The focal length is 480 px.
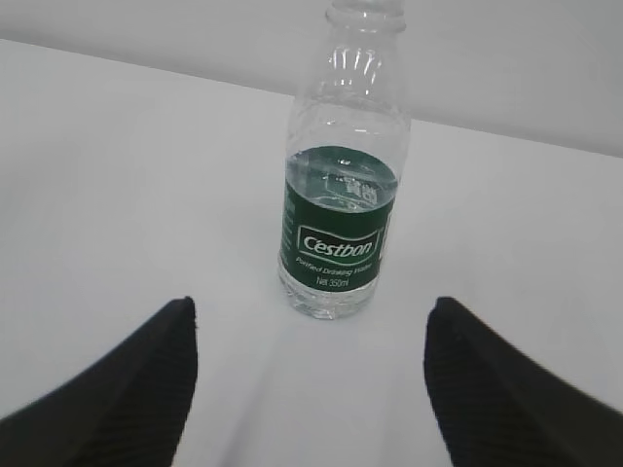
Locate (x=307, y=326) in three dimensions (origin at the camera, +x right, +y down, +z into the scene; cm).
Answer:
(-0.4, 6.2, 26.8)

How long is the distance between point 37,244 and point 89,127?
0.15m

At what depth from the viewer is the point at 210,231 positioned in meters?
0.33

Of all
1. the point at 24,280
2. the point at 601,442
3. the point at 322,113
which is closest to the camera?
the point at 601,442

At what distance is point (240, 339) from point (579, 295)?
214mm

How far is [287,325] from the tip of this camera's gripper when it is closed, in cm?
15.2

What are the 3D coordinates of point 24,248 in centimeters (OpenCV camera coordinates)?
(-17.9, 2.0, 29.8)

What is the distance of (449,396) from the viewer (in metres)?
0.10

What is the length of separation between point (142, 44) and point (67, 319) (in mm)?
374

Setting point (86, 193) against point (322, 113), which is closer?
point (322, 113)

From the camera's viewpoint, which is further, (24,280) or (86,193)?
(86,193)

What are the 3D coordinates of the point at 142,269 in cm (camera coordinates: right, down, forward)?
(-10.5, 3.2, 29.4)

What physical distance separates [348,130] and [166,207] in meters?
0.18

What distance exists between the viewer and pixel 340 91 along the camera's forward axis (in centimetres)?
20.6

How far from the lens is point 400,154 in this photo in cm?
42.9

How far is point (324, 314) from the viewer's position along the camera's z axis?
0.27 m

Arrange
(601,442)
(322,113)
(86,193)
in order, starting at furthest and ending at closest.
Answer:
(86,193) → (322,113) → (601,442)

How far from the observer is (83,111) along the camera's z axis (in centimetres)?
44.2

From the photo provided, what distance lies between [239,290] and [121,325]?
2.63 inches

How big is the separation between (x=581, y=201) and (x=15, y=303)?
0.41 metres

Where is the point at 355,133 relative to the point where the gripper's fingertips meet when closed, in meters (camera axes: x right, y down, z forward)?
(0.020, -0.062, 0.090)

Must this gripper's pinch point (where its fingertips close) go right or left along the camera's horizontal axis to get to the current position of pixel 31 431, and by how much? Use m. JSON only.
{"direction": "left", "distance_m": 0.038}

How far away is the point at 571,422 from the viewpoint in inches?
2.67

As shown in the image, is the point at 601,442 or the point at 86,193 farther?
the point at 86,193

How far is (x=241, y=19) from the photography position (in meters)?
0.49

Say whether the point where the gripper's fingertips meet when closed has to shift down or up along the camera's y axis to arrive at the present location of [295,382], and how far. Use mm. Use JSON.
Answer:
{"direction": "down", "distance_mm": 58}

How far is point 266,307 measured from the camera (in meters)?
0.28
